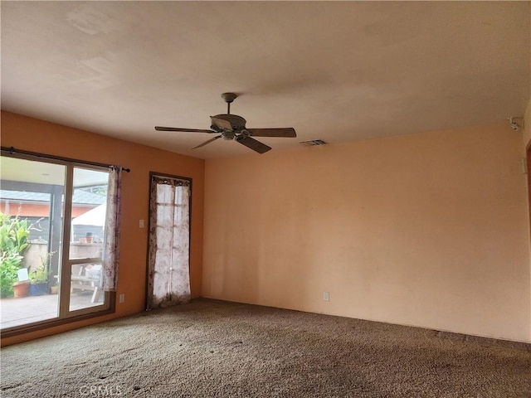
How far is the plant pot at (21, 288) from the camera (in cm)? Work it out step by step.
Edge pixels: (13, 289), (29, 289)
Actual span ≈ 18.8 cm
Apparent span = 29 − 13 = 16 px
Focal length ≈ 350 px
Depth = focal length × actual span ÷ apparent span = 350 × 18.8 ÷ 16 = 411.2 cm
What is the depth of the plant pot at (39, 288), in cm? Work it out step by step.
Edge pixels: (29, 289), (47, 289)
Actual span ≈ 20.8 cm
Apparent span = 47 − 29 = 18 px
Depth = focal length × actual span ÷ apparent span = 350 × 20.8 ÷ 18 = 404.4 cm
